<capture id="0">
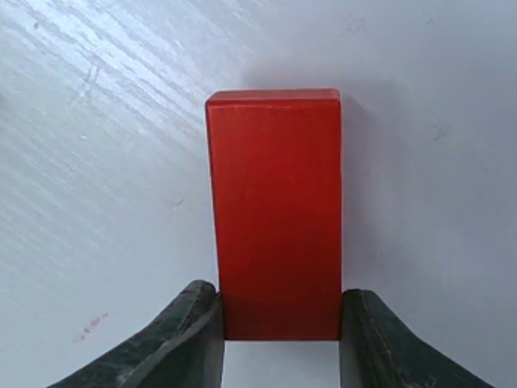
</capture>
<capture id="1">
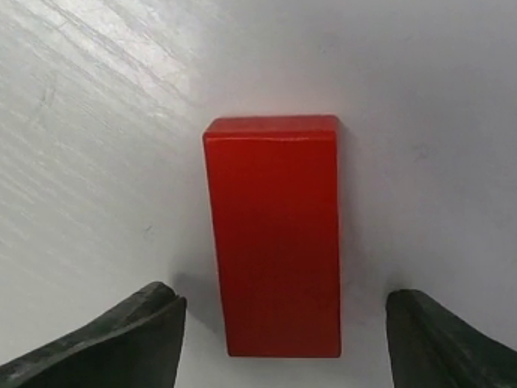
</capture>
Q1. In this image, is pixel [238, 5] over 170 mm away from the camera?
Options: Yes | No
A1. No

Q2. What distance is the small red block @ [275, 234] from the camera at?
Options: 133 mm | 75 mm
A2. 133 mm

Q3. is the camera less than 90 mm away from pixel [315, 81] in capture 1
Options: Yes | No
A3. No

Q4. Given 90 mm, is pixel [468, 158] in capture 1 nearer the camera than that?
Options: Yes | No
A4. No

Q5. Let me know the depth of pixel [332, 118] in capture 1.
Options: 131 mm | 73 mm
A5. 131 mm

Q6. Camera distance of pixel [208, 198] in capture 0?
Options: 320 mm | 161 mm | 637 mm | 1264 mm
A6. 161 mm

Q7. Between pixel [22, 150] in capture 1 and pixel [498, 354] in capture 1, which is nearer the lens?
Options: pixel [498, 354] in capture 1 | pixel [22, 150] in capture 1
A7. pixel [498, 354] in capture 1

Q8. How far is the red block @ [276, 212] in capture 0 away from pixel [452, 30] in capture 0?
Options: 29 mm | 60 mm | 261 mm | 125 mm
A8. 60 mm

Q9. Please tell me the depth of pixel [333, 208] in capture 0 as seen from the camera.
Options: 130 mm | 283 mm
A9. 130 mm

